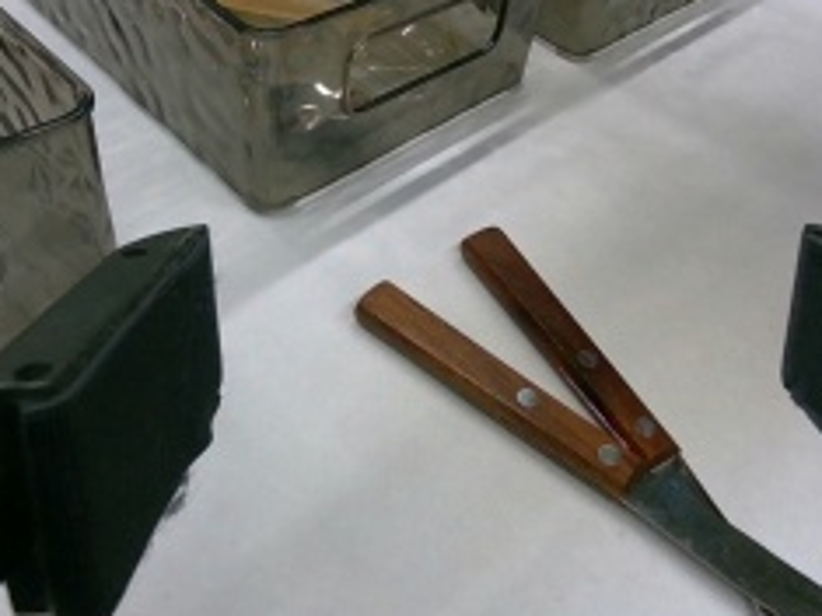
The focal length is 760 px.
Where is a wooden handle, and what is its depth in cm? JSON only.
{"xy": [397, 316], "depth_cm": 23.8}
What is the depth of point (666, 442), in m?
0.22
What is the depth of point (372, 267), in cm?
26.4
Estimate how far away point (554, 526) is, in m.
0.21
